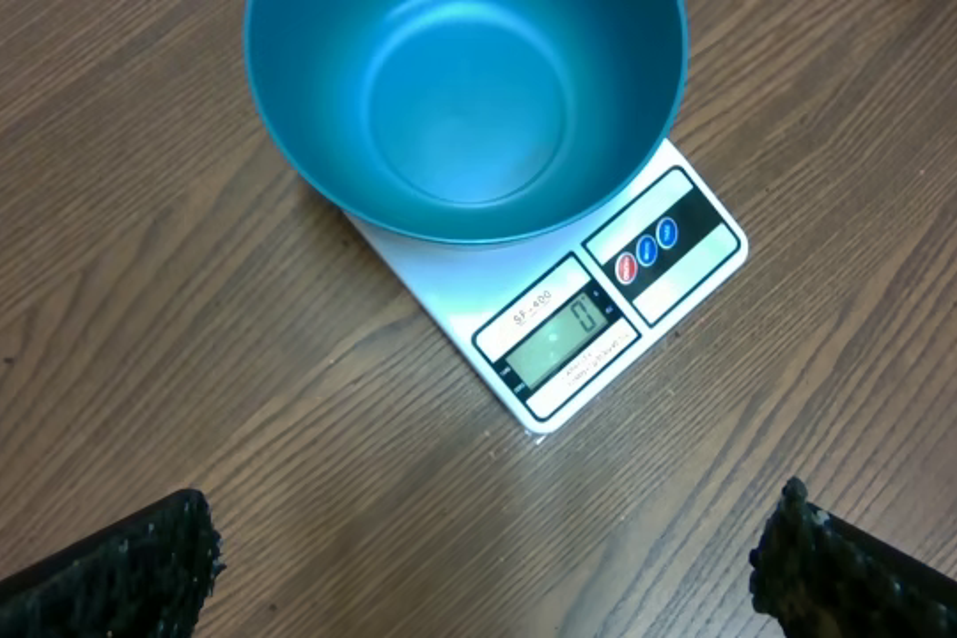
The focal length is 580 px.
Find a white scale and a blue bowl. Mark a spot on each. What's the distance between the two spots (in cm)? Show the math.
White scale: pixel (553, 303), depth ≈ 28.4 cm
Blue bowl: pixel (466, 114), depth ≈ 27.6 cm
Gap across the image ≈ 10.0 cm
Depth gap = 28.4 - 27.6 = 0.8 cm
Distance = sqrt(gap across the image^2 + depth gap^2) = sqrt(10.0^2 + 0.8^2) = 10.0 cm
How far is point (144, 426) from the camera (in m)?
0.286
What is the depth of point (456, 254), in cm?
28.3
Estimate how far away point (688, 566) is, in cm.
28.8
